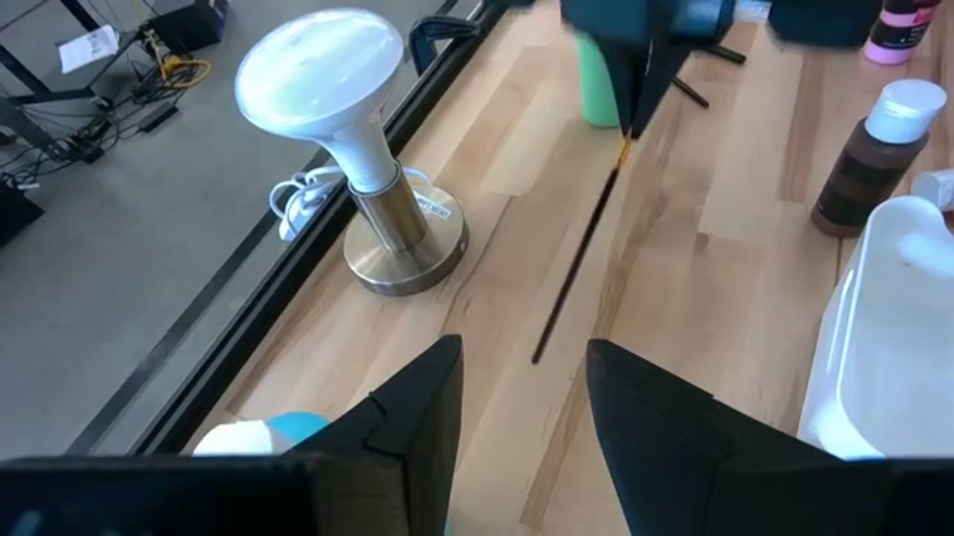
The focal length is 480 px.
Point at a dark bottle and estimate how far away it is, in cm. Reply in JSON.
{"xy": [886, 143], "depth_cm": 25.7}
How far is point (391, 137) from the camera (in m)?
0.445
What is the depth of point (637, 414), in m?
0.079
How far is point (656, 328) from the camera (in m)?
0.306
